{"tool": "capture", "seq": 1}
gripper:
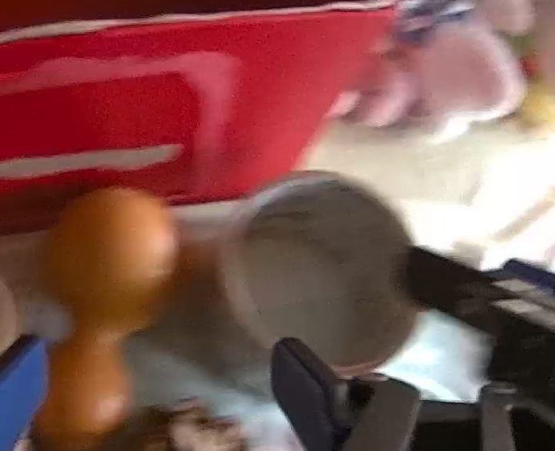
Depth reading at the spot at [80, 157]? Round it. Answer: About 9 inches from the camera.
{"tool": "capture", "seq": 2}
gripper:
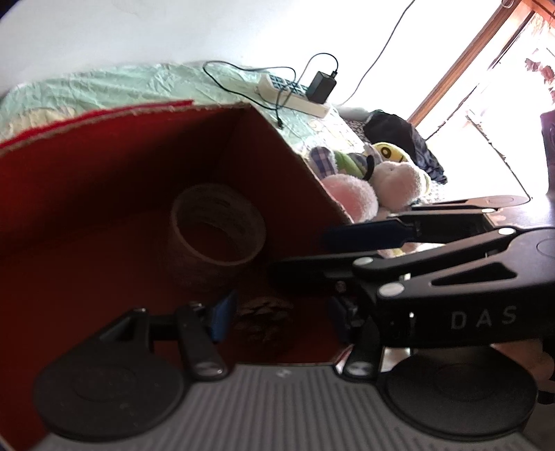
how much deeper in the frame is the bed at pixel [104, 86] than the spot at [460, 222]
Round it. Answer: The bed at pixel [104, 86] is 8 inches farther back.
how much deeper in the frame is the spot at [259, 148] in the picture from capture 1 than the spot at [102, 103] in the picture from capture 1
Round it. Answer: Depth difference is 3 inches.
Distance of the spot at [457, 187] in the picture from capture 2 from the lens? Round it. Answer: 94 inches.
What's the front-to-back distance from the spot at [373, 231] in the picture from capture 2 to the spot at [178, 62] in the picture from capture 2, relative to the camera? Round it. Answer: Around 12 inches deeper.
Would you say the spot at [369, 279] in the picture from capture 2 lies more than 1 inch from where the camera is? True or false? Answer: True
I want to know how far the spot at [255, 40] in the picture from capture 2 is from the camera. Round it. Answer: The camera is 20 inches from the spot at [255, 40] in the picture from capture 2.
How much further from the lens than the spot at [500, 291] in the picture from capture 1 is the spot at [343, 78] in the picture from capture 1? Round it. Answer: It's 3 inches deeper.
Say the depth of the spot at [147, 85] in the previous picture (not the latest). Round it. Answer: It's roughly 7 inches from the lens.
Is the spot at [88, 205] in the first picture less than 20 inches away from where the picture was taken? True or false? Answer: True
